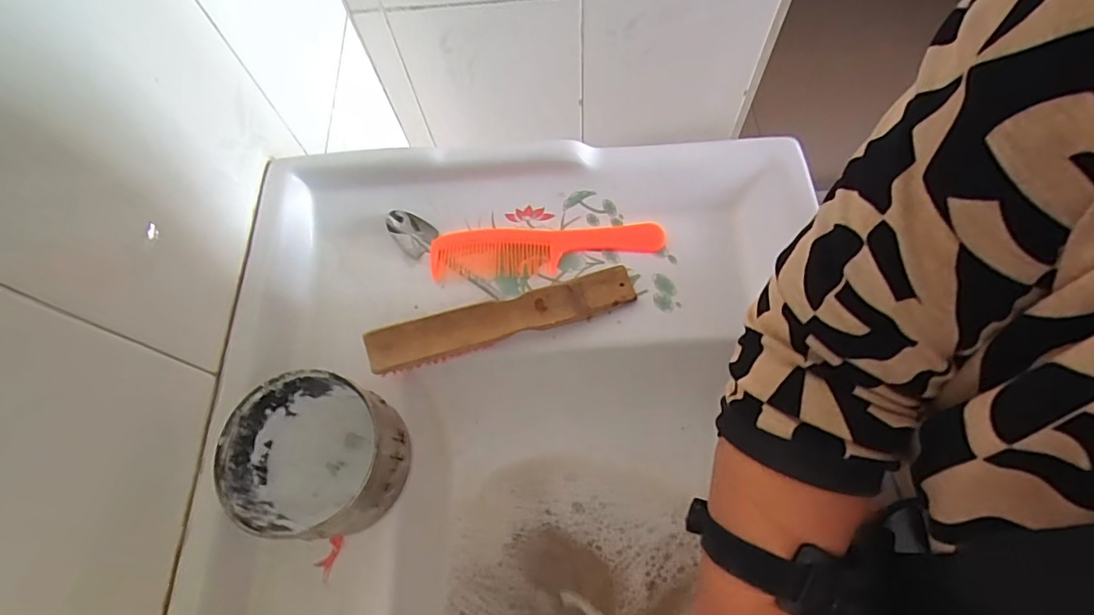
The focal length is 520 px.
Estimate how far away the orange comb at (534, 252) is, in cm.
44.4
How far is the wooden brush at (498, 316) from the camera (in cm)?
41.2
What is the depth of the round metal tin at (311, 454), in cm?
35.3
